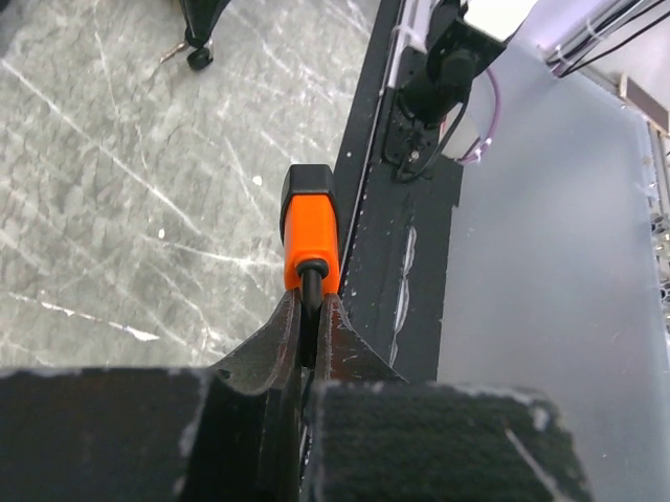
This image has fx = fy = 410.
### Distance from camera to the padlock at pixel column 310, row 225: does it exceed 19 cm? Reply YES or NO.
NO.

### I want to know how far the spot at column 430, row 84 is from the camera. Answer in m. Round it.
0.46

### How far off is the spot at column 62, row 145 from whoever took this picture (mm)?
345

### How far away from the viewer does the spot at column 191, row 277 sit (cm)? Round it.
35

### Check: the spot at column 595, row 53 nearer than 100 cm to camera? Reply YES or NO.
YES.

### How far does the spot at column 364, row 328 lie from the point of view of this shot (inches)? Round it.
16

